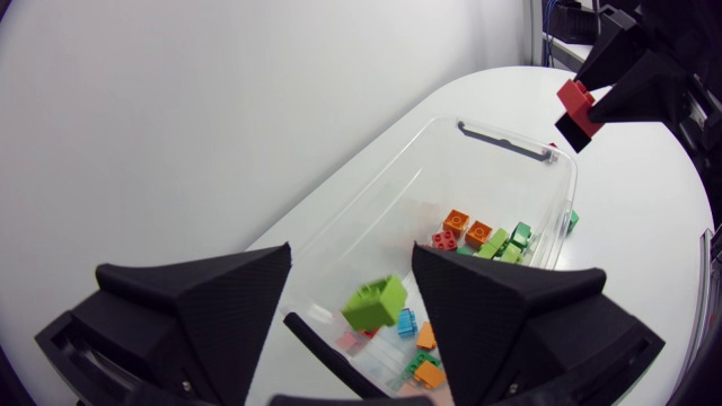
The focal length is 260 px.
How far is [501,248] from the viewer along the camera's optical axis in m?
0.297

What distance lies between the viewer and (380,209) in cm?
26.5

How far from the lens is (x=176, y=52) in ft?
0.879

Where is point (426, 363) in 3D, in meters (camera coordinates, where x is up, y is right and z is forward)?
(-0.187, 0.080, 0.209)

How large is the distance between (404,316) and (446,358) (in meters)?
0.243

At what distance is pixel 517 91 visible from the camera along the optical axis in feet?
1.913

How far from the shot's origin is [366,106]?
56.2 cm

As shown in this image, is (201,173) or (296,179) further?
(296,179)

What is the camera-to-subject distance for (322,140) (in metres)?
0.519

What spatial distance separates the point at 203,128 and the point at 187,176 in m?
0.084

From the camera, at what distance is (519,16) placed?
3.393 ft

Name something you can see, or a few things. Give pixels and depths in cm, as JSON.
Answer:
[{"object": "lime brick", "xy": [375, 303], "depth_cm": 13.3}]

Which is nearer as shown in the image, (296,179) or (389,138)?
(296,179)

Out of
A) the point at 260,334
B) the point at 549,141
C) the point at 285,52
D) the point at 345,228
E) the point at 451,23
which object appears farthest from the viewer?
the point at 451,23

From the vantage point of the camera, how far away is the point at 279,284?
94 mm

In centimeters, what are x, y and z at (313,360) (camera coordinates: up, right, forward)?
(-24.6, -5.2, 29.3)

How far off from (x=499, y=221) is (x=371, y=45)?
1.413 ft

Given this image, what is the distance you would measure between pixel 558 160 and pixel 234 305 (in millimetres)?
293
